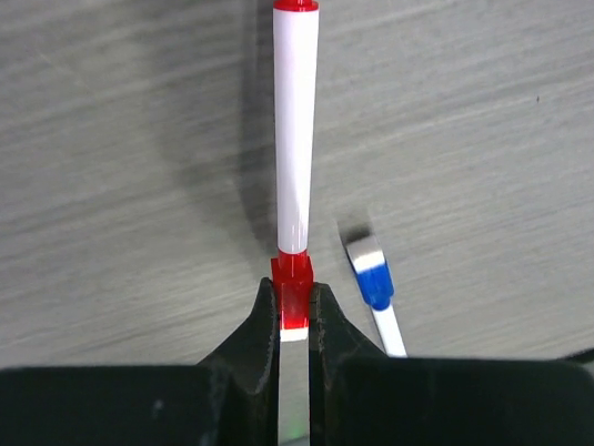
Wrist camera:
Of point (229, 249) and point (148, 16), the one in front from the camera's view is point (148, 16).
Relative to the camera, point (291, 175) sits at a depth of 114 millimetres.
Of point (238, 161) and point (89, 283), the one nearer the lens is point (238, 161).
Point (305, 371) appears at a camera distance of 230 millimetres.
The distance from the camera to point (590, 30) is 122 millimetres.
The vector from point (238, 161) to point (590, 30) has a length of 108 millimetres.
